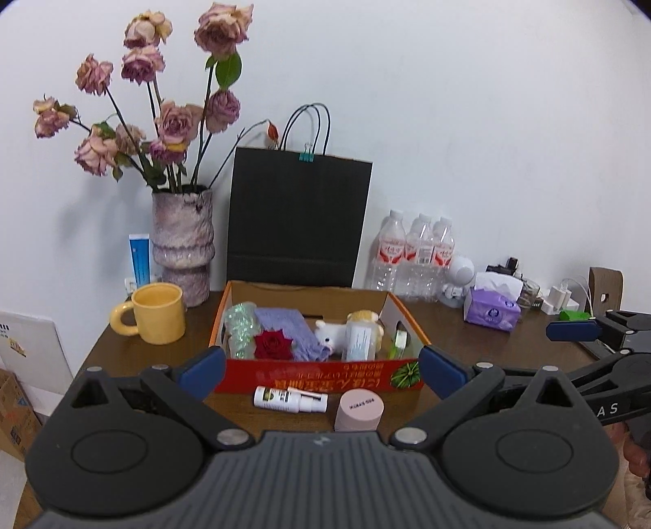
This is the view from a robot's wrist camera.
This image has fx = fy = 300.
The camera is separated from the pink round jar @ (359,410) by 13.5 inches.
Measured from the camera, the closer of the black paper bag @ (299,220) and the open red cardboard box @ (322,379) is the open red cardboard box.
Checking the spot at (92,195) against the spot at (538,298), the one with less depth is the spot at (92,195).
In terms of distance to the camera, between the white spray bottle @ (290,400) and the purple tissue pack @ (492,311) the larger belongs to the purple tissue pack.
